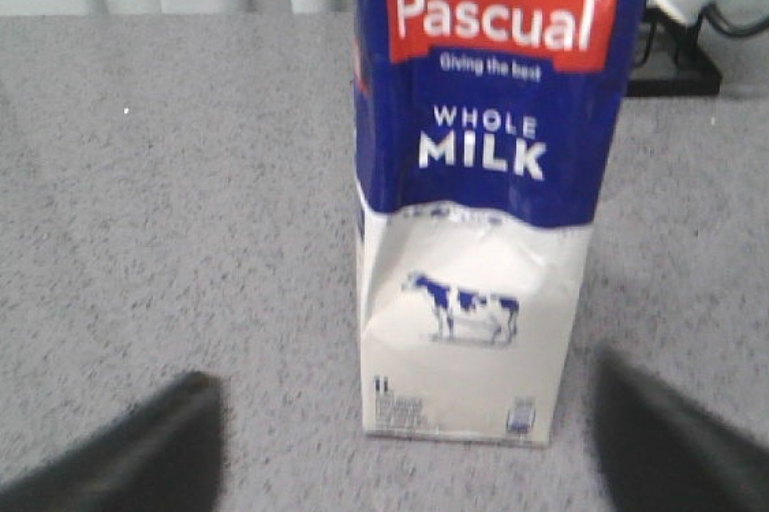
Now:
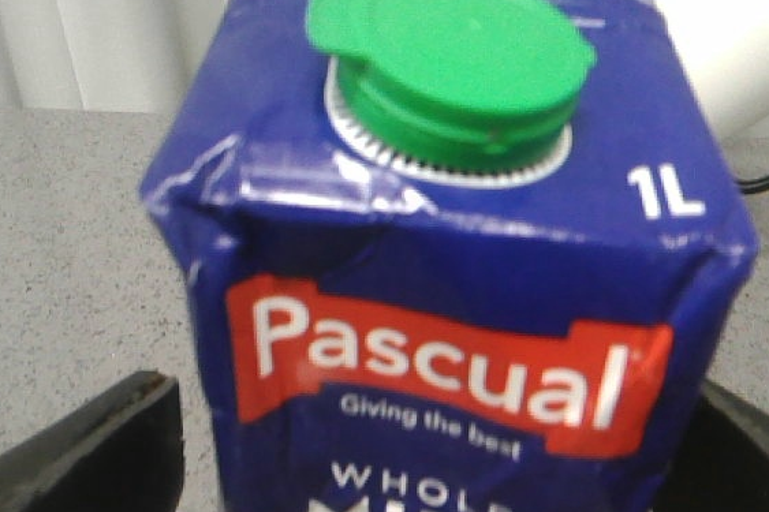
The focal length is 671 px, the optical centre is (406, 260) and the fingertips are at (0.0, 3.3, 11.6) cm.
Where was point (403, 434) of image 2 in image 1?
[475, 80]
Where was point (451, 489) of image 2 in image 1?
[502, 115]
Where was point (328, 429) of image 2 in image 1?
[433, 82]
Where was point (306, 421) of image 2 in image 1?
[421, 75]
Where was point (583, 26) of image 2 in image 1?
out of view
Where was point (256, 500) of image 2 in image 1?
[393, 129]
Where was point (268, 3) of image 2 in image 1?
out of view
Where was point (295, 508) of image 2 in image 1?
[413, 137]
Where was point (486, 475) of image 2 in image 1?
[522, 97]
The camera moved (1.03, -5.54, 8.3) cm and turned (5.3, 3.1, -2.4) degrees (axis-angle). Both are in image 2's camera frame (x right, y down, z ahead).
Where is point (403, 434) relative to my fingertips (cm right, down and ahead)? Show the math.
Match in image 1: (475, 80)
Lens distortion: small
Corrected for the turn = (475, 80) rotated by (-5.3, -3.1, 2.4) degrees = (443, 148)
Parallax in y = 148 − 434 = -286 px
Pixels from centre = 148 − 260 = -112 px
Depth = (focal length × move down − pixels from centre × move ahead) / parallax = (671 × (-5.54) − (-112) × 8.3) / (-286) = (-3717.34 − (-929.6)) / (-286) = -2787.74 / (-286) = 9.7 cm
Right of the camera = (x − centre x) × depth / focal length = (403 − 406) × 9.7 / 671 = 0.0 cm
Down from the camera = (y − centre y) × depth / focal length = (434 − 260) × 9.7 / 671 = 2.5 cm
From the fingertips = (right, down, depth) − fingertips = (0.0, 2.5, 9.7) − (0.0, 3.3, 11.6) = (0.0, -0.8, -1.9) cm
Between the fingers? maybe
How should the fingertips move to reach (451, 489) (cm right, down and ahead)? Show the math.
Match in image 1: (502, 115)
Lens distortion: small
Corrected for the turn = (502, 115) rotated by (-5.3, -3.1, 2.4) degrees = (469, 183)
Parallax in y = 183 − 489 = -306 px
Pixels from centre = 183 − 260 = -77 px
Depth = (focal length × move down − pixels from centre × move ahead) / parallax = (671 × (-5.54) − (-77) × 8.3) / (-306) = (-3717.34 − (-639.1)) / (-306) = -3078.24 / (-306) = 10.1 cm
Right of the camera = (x − centre x) × depth / focal length = (451 − 406) × 10.1 / 671 = 0.7 cm
Down from the camera = (y − centre y) × depth / focal length = (489 − 260) × 10.1 / 671 = 3.4 cm
From the fingertips = (right, down, depth) − fingertips = (0.7, 3.4, 10.1) − (0.0, 3.3, 11.6) = (0.7, 0.1, -1.5) cm
Between the fingers? yes
